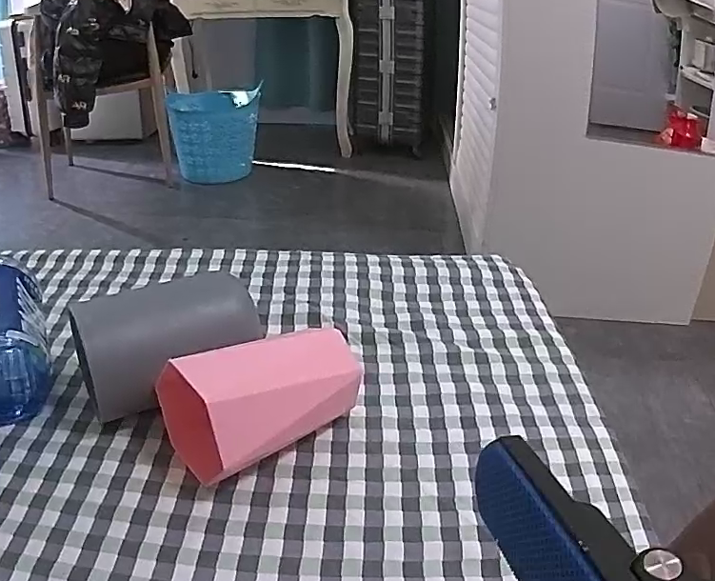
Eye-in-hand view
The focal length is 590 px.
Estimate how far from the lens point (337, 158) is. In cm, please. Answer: About 234.5 cm.
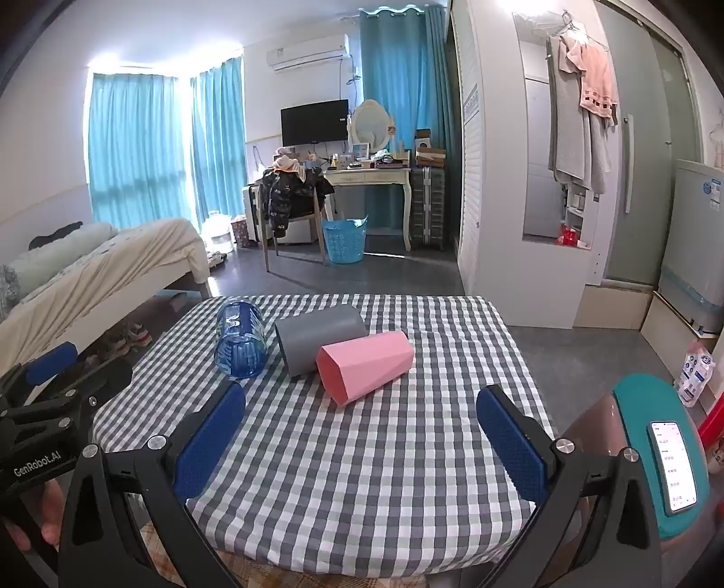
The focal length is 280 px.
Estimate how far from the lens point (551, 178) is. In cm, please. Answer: About 90.6 cm.
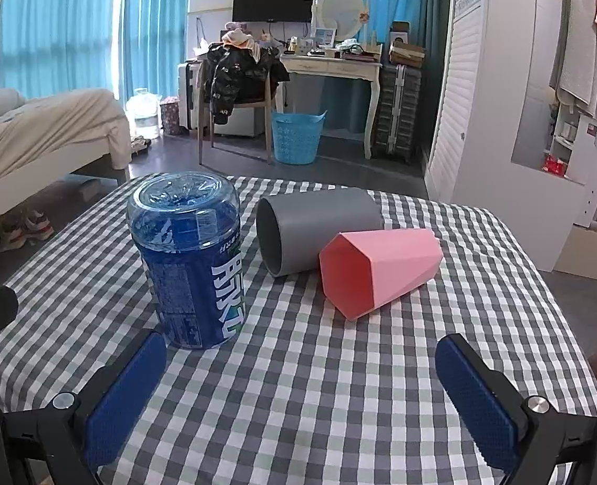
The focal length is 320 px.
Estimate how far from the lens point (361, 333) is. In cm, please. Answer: About 24.0 cm.
